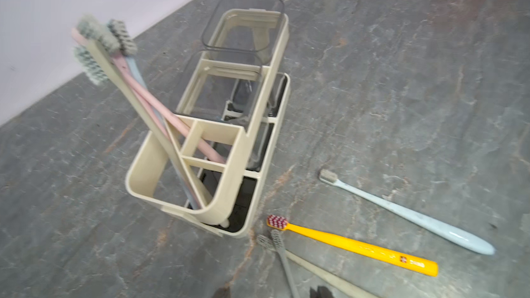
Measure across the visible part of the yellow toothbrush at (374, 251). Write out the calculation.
Actual span: about 17.7 cm
Opposite edges: (267, 220), (437, 270)
Apparent span = sqrt((437 - 267)^2 + (270 - 220)^2) = 177 px
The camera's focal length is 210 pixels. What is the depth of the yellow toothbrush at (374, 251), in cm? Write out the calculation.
Depth = focal length * actual span / apparent span = 210 * 17.7 / 177 = 21.0 cm
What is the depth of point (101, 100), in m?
0.365
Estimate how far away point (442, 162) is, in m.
0.257
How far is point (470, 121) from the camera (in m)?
0.272
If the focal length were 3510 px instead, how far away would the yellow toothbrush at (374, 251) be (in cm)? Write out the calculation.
Depth = focal length * actual span / apparent span = 3510 * 17.7 / 177 = 351.0 cm
